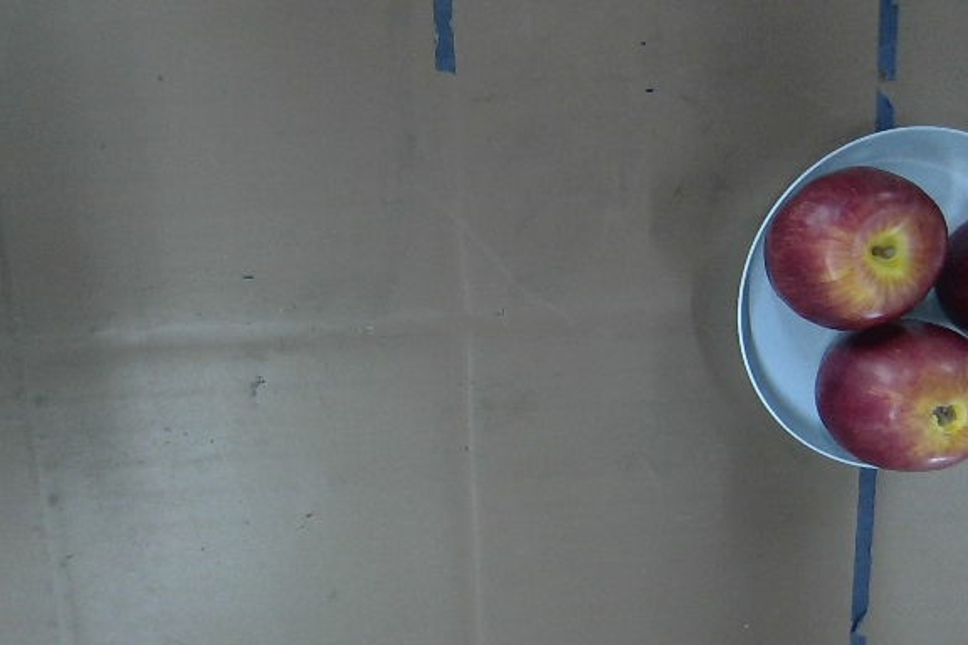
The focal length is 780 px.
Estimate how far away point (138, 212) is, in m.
0.426
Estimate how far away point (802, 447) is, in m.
0.452
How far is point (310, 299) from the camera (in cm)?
43.5
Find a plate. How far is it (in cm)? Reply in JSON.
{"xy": [783, 348], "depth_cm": 43.3}
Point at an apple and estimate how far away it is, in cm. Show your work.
Location: (857, 242)
Endpoints: (805, 185), (907, 310)
Span in the image = sqrt((907 - 805)^2 + (310 - 185)^2) = 161 px
Physical span ≈ 7.6 cm
Distance from the camera = focal length * physical span / span in the image = 780 * 7.6 / 161 = 36.8 cm
